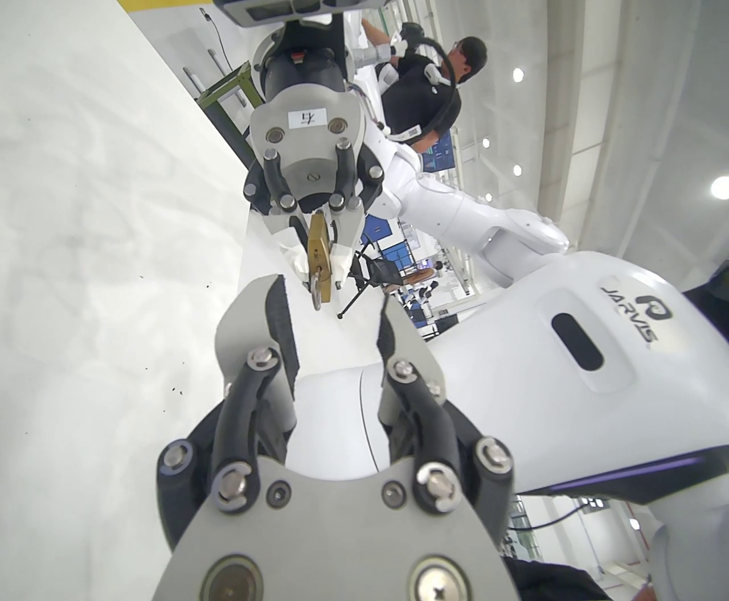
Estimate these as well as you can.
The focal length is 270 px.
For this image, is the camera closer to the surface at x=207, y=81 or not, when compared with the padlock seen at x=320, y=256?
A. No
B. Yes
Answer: A
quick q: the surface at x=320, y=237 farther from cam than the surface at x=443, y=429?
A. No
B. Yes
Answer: B
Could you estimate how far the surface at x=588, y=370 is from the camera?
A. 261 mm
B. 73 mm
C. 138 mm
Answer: A
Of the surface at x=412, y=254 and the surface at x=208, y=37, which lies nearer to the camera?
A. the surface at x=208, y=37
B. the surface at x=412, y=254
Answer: A
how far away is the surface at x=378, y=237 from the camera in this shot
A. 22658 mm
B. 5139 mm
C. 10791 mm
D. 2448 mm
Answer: B
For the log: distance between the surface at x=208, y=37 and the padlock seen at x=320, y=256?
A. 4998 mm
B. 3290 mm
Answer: B
